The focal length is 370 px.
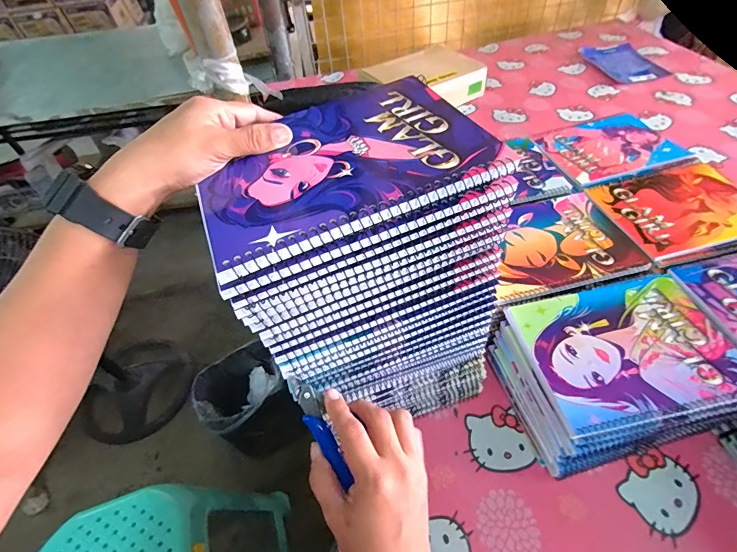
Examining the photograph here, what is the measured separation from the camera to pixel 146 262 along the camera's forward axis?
1.883 m

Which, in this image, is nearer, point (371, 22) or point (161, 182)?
point (161, 182)

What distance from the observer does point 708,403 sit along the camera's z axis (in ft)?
1.160

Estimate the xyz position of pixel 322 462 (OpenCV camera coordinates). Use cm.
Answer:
(-3.5, 14.3, 28.4)

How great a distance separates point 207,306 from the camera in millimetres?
1662

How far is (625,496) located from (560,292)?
0.233 meters

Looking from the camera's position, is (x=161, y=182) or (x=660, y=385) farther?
(x=660, y=385)

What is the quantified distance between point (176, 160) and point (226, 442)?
1.199 meters

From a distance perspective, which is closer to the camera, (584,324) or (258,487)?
(584,324)

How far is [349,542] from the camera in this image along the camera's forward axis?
24.8cm

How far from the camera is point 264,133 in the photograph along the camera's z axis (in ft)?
0.875

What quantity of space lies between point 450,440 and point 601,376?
18.8 centimetres

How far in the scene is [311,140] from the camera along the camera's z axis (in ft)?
0.914

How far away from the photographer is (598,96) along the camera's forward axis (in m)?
0.944

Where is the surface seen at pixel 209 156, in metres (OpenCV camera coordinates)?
(-0.109, -0.082, 0.252)

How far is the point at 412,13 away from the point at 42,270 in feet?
4.170

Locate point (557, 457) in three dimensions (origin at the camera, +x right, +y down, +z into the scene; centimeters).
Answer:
(19.8, 19.0, 38.8)

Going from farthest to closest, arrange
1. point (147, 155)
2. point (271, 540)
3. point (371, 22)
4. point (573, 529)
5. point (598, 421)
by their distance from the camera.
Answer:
point (371, 22)
point (271, 540)
point (573, 529)
point (598, 421)
point (147, 155)

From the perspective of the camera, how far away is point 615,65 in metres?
1.034

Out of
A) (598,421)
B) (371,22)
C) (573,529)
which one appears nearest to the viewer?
(598,421)

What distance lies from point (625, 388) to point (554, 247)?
192 millimetres

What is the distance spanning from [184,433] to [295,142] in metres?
1.374

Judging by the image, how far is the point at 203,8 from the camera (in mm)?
535
